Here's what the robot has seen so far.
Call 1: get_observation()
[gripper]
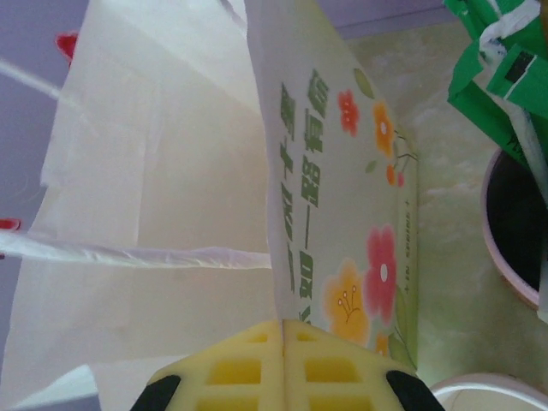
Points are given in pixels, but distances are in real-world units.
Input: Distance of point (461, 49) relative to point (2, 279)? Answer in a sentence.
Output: The estimated distance from point (461, 49) to point (2, 279) is 0.597m.
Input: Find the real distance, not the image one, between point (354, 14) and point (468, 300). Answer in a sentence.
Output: The straight-line distance between point (354, 14) and point (468, 300) is 0.358m.
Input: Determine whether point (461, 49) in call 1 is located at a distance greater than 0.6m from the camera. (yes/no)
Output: No.
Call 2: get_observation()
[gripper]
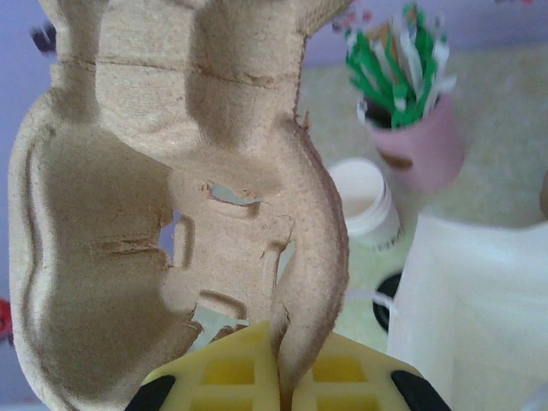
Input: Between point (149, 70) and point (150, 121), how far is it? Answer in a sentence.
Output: Measured in 3D, the distance from point (150, 121) to point (149, 70) is 0.010m.
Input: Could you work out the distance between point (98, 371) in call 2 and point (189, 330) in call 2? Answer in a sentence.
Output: The straight-line distance between point (98, 371) in call 2 and point (189, 330) in call 2 is 0.032m.
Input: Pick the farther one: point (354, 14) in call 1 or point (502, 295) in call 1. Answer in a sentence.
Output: Comparing point (354, 14) in call 1 with point (502, 295) in call 1, the object at greater depth is point (354, 14) in call 1.
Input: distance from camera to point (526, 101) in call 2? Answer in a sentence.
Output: Point (526, 101) in call 2 sits 0.482m from the camera.
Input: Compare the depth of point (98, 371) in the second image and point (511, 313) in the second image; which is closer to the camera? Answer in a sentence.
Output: Of point (98, 371) in the second image and point (511, 313) in the second image, nearest the camera position is point (98, 371) in the second image.
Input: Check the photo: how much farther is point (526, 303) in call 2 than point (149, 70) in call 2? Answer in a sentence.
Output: With point (149, 70) in call 2 set to zero depth, point (526, 303) in call 2 sits at 0.311m.
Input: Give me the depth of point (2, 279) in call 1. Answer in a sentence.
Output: Point (2, 279) in call 1 has a depth from the camera of 0.418m.
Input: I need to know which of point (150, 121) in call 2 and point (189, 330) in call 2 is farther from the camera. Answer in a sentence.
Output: Comparing point (150, 121) in call 2 with point (189, 330) in call 2, the object at greater depth is point (189, 330) in call 2.
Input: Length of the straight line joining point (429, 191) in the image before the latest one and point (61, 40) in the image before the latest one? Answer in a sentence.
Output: Measured point to point, point (429, 191) in the image before the latest one and point (61, 40) in the image before the latest one are 0.486m apart.
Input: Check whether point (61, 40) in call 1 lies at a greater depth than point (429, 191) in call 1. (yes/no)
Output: Yes.
